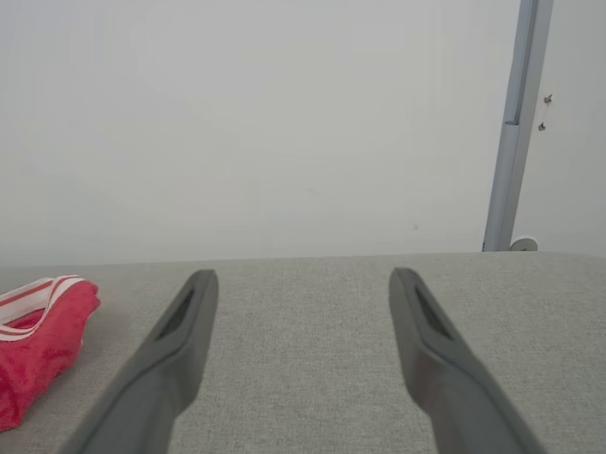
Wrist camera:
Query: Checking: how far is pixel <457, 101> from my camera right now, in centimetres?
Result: ~56 cm
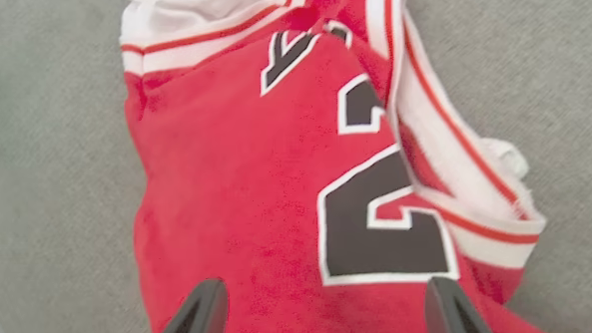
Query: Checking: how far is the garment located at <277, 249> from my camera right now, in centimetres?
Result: ~18 cm
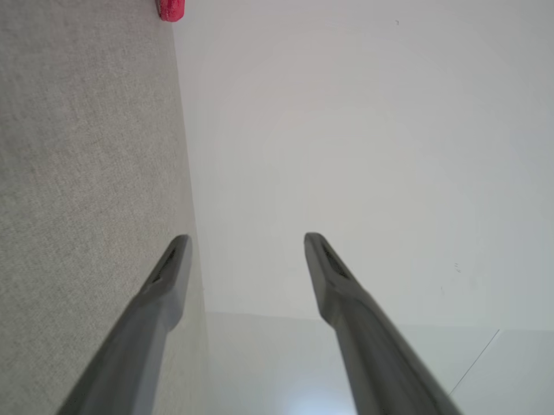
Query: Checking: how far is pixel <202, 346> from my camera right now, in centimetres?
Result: ~48 cm
